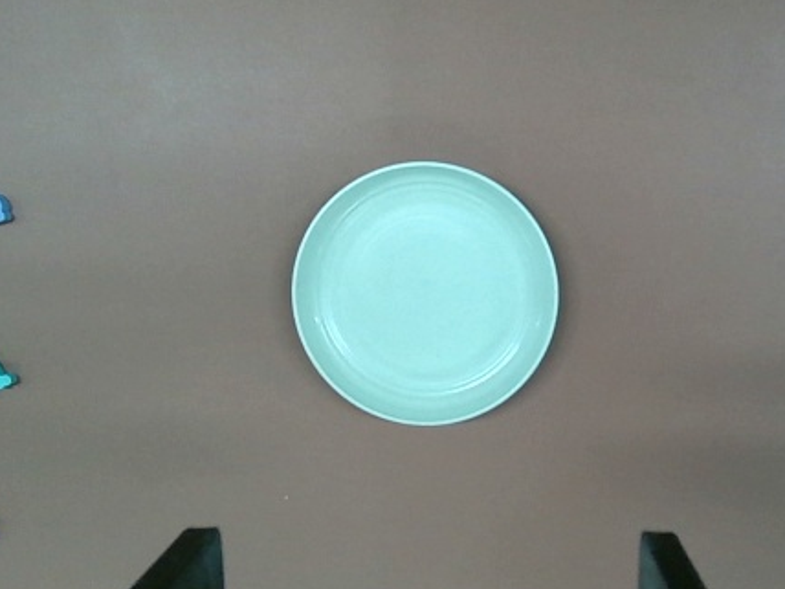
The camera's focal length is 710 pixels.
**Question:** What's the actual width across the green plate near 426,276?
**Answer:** 19.7 centimeters

